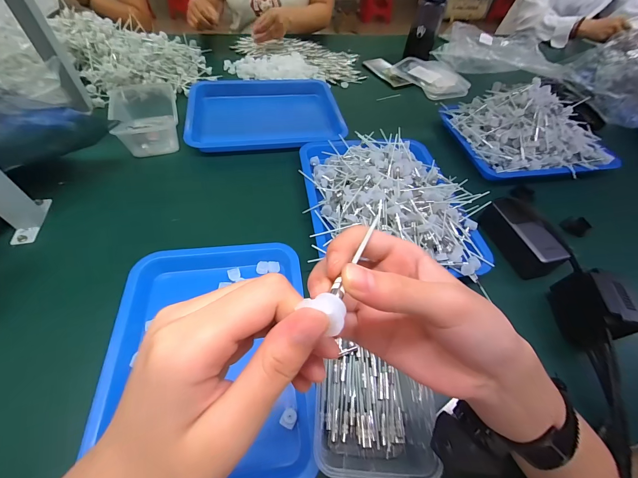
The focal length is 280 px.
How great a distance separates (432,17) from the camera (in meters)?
0.821

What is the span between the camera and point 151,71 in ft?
2.245

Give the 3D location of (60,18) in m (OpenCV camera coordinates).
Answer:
(-0.633, -0.540, 0.695)

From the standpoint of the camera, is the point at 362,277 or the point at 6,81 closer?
the point at 362,277

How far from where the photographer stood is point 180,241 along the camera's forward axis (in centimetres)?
56.1

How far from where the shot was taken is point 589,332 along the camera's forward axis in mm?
365

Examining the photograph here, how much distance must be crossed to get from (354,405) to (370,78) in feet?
2.748

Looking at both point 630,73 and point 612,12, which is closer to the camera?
point 630,73

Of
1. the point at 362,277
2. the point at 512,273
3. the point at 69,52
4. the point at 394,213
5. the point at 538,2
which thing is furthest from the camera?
the point at 538,2

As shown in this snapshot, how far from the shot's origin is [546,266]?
41.7 cm

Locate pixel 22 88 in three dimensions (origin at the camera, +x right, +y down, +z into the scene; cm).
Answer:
(-56.7, -28.7, 54.3)

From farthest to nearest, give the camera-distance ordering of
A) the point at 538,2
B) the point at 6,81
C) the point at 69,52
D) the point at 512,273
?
1. the point at 538,2
2. the point at 69,52
3. the point at 6,81
4. the point at 512,273

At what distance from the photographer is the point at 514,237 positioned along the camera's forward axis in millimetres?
446

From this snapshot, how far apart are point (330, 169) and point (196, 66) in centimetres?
55.3

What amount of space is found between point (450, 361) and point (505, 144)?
1.988 ft

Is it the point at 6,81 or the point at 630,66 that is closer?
the point at 6,81

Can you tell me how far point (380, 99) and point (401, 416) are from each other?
2.380ft

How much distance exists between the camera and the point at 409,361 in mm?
165

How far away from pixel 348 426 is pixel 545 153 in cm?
64.4

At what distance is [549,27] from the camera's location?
1.086 m

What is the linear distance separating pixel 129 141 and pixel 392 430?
0.661 meters

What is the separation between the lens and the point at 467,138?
0.618 meters

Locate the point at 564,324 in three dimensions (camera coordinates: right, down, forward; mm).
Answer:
(343, 120, 397)
